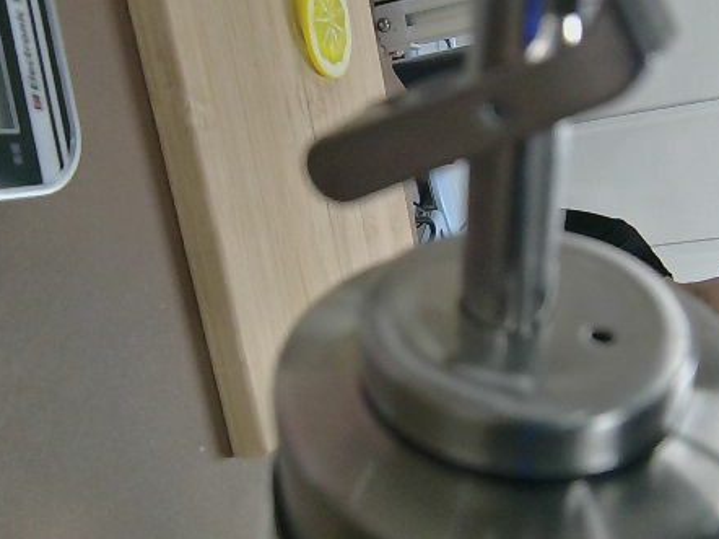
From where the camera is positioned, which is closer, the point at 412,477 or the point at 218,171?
the point at 412,477

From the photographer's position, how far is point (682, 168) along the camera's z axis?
2229mm

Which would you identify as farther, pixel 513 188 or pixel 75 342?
pixel 75 342

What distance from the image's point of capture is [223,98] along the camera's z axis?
316mm

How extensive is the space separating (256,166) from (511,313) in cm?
22.5

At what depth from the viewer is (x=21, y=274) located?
232mm

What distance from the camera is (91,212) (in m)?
0.262

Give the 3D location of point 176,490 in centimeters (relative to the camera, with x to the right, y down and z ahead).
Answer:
(-6.8, 8.3, 28.7)

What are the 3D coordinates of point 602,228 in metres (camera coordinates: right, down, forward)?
(0.508, -0.085, 1.543)

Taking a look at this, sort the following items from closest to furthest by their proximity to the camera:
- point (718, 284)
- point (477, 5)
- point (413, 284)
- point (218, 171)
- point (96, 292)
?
point (477, 5) < point (413, 284) < point (96, 292) < point (218, 171) < point (718, 284)

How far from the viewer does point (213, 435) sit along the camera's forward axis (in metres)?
0.313

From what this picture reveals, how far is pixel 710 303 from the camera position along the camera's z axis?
1.429 m

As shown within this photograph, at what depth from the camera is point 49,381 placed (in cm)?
23.7

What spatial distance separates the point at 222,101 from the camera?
31.6 centimetres

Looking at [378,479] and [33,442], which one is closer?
[378,479]

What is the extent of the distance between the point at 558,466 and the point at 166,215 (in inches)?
8.64

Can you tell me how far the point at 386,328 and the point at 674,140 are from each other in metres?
2.328

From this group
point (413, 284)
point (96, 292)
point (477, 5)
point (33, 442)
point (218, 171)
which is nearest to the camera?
point (477, 5)

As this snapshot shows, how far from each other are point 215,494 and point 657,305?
0.224 metres

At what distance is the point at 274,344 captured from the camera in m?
0.334

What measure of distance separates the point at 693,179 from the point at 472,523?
2354 mm

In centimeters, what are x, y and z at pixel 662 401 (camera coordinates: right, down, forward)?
(4.9, 2.1, 11.8)

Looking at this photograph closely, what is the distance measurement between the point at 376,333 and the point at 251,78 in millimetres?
232
